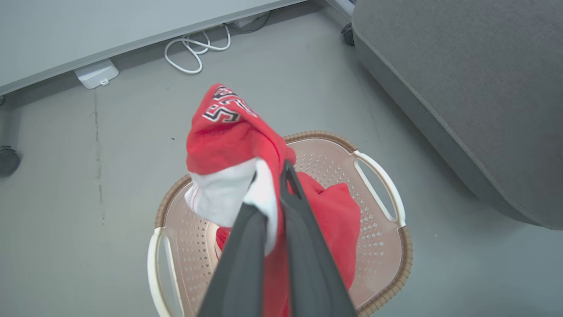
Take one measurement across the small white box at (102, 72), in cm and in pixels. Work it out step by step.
True size ≈ 9.1 cm
Opposite edges: (80, 80), (116, 68)
Size in the image = √((116 - 80)² + (80 - 68)²) = 38 px
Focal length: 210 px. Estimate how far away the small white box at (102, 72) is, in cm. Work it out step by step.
Depth = focal length · true size / size in the image = 210 · 9.1 / 38 = 50.3 cm
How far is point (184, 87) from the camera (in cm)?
55.5
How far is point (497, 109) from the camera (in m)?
0.286
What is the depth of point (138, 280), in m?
0.359
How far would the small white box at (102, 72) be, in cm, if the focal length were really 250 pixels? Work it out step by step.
Depth = focal length · true size / size in the image = 250 · 9.1 / 38 = 59.9 cm
